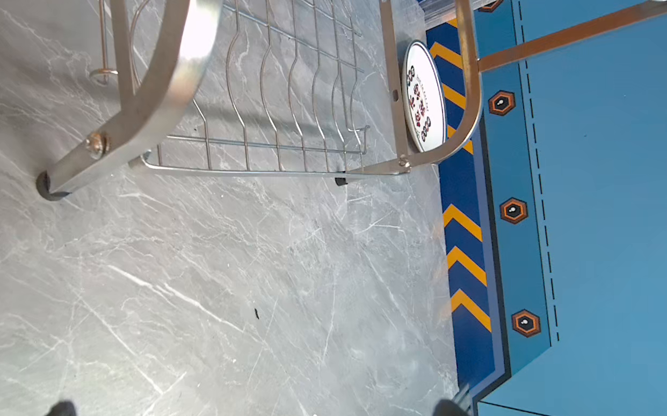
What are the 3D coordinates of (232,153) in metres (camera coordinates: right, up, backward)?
(-0.086, 0.043, -0.292)

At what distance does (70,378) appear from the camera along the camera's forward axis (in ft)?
0.56

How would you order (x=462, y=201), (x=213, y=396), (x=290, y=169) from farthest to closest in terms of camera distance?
(x=462, y=201)
(x=290, y=169)
(x=213, y=396)

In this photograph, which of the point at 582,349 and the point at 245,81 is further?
the point at 582,349

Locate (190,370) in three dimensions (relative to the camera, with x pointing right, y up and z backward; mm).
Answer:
(-101, -107, -237)

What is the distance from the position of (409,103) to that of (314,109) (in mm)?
288

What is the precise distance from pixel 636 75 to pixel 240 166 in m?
0.70

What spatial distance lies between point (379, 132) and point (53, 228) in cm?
44.8

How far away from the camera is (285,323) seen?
33.0 cm

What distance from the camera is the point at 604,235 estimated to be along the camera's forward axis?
2.341ft

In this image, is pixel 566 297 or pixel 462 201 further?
pixel 462 201

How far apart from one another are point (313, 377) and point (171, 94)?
321mm

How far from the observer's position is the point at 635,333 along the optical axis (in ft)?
2.27

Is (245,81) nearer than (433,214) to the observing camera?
Yes

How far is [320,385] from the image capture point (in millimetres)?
368

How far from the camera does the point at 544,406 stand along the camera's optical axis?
74.0cm

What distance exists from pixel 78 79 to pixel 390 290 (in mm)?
443

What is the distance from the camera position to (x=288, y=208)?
0.35 m

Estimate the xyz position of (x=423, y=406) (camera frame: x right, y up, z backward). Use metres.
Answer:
(0.130, -0.287, -0.591)

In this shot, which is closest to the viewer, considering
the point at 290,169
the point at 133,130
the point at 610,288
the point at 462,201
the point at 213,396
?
the point at 133,130

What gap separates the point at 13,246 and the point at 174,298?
0.10 m

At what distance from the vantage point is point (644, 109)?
0.70 metres

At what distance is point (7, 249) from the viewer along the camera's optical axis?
151 mm
